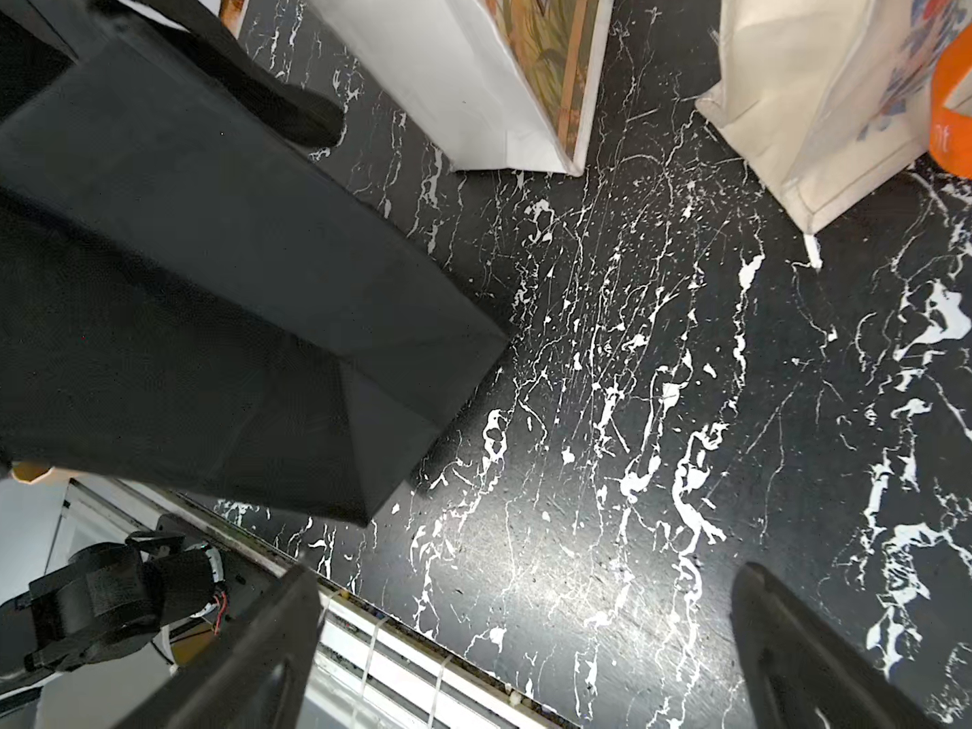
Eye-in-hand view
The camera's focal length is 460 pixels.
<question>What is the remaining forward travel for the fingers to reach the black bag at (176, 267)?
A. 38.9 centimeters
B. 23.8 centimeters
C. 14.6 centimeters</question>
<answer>C</answer>
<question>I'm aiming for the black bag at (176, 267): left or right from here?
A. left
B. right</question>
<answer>A</answer>
